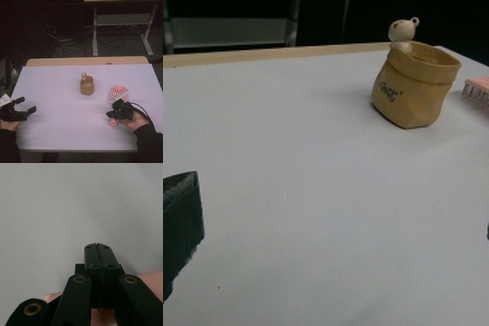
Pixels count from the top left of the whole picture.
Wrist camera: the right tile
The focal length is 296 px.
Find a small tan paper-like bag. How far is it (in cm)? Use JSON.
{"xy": [414, 84], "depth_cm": 30.6}
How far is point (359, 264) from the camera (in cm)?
19.0
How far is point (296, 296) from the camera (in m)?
0.17
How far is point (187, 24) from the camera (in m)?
1.48
